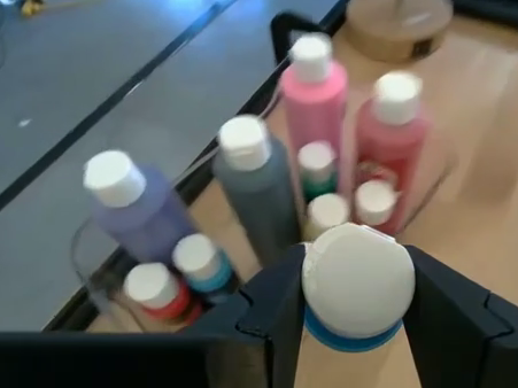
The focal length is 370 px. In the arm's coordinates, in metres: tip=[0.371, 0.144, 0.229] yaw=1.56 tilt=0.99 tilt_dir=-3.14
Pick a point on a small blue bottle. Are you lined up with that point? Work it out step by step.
Small blue bottle: at (360, 296)
Spot straight below the gripper: (350, 261)
Error right in the picture ≈ 0.000 m
Error up in the picture ≈ -0.018 m
Picture right, in the arm's axes = (cos(yaw), sin(yaw)) = (cos(1.56), sin(1.56)) = (0.011, 1.000)
Picture up, in the arm's axes = (-sin(yaw), cos(yaw)) = (-1.000, 0.011)
Move = error right · picture right + error up · picture up = 0.000 · (0.011, 1.000) + (-0.018) · (-1.000, 0.011) = (0.018, 0.000) m
New position = tip + move = (0.371, 0.144) + (0.018, 0.000) = (0.389, 0.144) m
Distance to move = √(0.018² + 0.000²) = 0.018 m
Lined up (within 0.02 m)? 0.018 < 0.02, so yes
